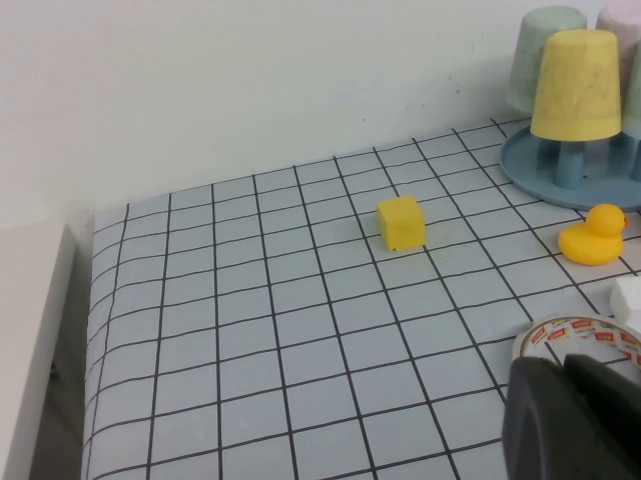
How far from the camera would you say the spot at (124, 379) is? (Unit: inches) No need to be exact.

18 in

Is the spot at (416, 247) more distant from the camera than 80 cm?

no

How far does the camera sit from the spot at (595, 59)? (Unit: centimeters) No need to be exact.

49 cm

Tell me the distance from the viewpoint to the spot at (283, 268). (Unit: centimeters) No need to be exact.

55 cm

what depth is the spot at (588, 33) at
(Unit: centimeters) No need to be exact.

50 cm

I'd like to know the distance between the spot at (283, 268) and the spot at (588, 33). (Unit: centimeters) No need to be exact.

32 cm

